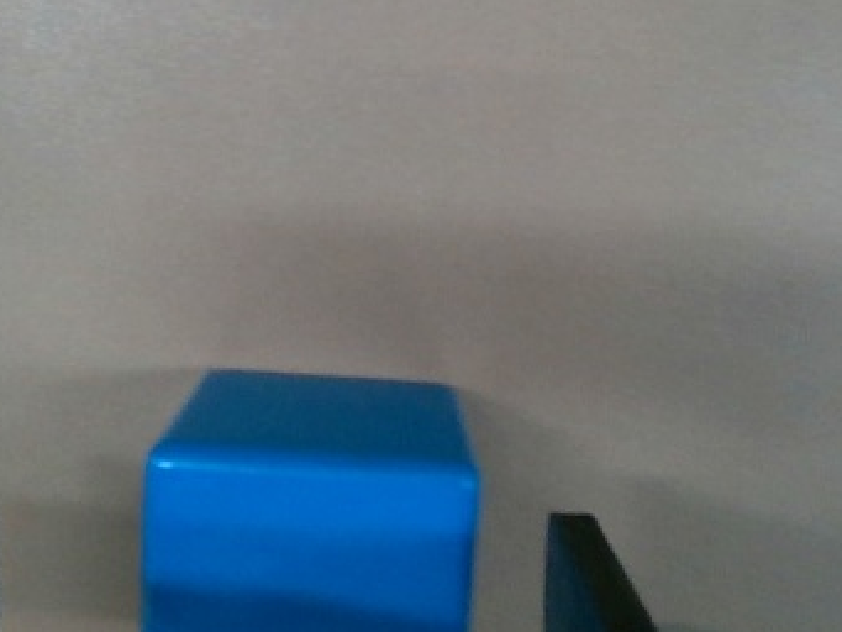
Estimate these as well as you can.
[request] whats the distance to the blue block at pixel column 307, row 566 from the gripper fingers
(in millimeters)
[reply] 21 millimeters
